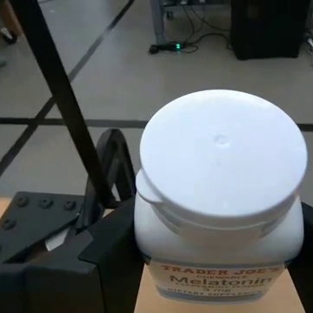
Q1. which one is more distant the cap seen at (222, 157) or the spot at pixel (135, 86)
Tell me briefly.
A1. The spot at pixel (135, 86), by depth.

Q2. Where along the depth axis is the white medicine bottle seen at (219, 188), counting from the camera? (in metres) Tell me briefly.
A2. It's 0.06 m away.

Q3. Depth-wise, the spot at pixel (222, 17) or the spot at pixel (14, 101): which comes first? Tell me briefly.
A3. Going with the spot at pixel (14, 101).

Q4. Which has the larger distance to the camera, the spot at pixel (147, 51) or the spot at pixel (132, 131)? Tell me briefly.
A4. The spot at pixel (147, 51), I'd say.

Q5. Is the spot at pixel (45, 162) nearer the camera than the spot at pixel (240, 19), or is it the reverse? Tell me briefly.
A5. The spot at pixel (45, 162) sits closer.

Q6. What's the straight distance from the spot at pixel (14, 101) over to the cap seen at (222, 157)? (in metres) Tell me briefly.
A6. About 2.26 m.

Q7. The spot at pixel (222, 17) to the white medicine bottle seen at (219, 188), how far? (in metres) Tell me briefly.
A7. Approximately 2.80 m.

